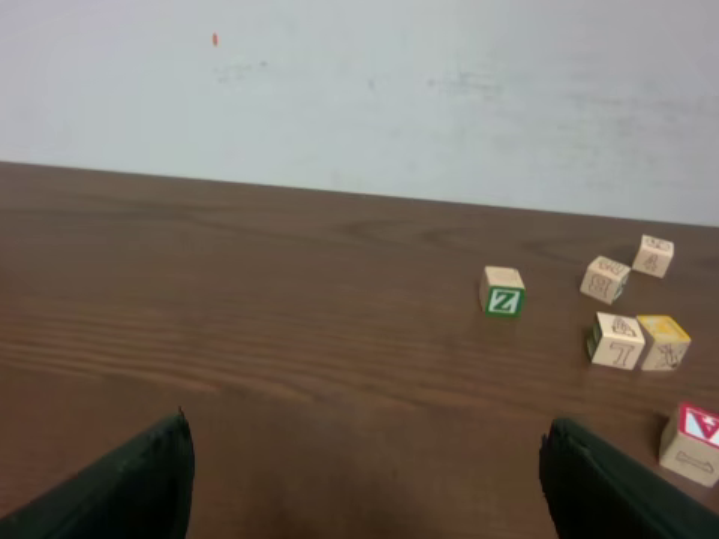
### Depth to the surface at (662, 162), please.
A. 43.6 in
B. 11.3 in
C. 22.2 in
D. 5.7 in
C.

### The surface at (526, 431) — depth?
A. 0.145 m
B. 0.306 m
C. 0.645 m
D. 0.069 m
B.

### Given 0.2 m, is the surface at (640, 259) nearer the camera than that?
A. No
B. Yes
A.

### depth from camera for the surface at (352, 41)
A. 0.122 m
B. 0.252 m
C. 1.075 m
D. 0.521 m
D.

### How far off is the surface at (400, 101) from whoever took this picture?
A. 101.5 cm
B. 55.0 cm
B.

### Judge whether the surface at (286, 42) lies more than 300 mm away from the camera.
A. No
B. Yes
B.

